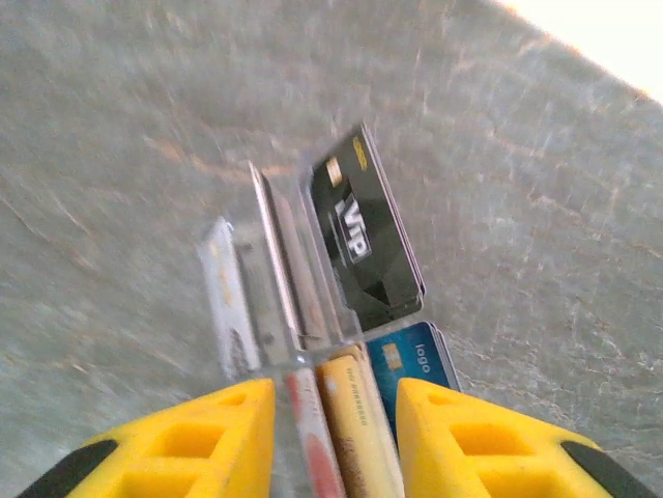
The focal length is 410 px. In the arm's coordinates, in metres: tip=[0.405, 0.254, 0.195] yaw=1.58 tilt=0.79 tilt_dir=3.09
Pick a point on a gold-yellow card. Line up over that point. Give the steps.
Gold-yellow card: at (357, 425)
Where the gripper would land: (323, 392)
Offset right in the image ≈ 0.015 m
Offset up in the image ≈ -0.014 m
Image right, in the arm's axes = (cos(yaw), sin(yaw)) = (cos(1.58), sin(1.58)) = (-0.009, 1.000)
Image up, in the arm's axes = (-sin(yaw), cos(yaw)) = (-1.000, -0.009)
Move = offset right × image right + offset up × image up = 0.015 × (-0.009, 1.000) + (-0.014) × (-1.000, -0.009) = (0.014, 0.015) m
Target = tip + move = (0.405, 0.254) + (0.014, 0.015) = (0.419, 0.269) m
Distance to move = √(0.014² + 0.015²) = 0.021 m
Lined up already (within 0.02 m)? 0.021 ≥ 0.02, so no
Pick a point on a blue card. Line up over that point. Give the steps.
Blue card: at (414, 363)
Where the gripper would land: (323, 392)
Offset right in the image ≈ 0.038 m
Offset up in the image ≈ 0.012 m
Image right, in the arm's axes = (cos(yaw), sin(yaw)) = (cos(1.58), sin(1.58)) = (-0.009, 1.000)
Image up, in the arm's axes = (-sin(yaw), cos(yaw)) = (-1.000, -0.009)
Move = offset right × image right + offset up × image up = 0.038 × (-0.009, 1.000) + 0.012 × (-1.000, -0.009) = (-0.012, 0.038) m
Target = tip + move = (0.405, 0.254) + (-0.012, 0.038) = (0.393, 0.292) m
Distance to move = √((-0.012)² + 0.038²) = 0.040 m
Lined up already (within 0.02 m)? 0.040 ≥ 0.02, so no
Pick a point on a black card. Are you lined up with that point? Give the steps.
Black card: at (367, 249)
Where the gripper would land: (323, 392)
Offset right in the image ≈ 0.020 m
Offset up in the image ≈ 0.063 m
Image right, in the arm's axes = (cos(yaw), sin(yaw)) = (cos(1.58), sin(1.58)) = (-0.009, 1.000)
Image up, in the arm's axes = (-sin(yaw), cos(yaw)) = (-1.000, -0.009)
Move = offset right × image right + offset up × image up = 0.020 × (-0.009, 1.000) + 0.063 × (-1.000, -0.009) = (-0.063, 0.019) m
Target = tip + move = (0.405, 0.254) + (-0.063, 0.019) = (0.342, 0.273) m
Distance to move = √((-0.063)² + 0.019²) = 0.066 m
Lined up (within 0.02 m)? 0.066 ≥ 0.02, so no
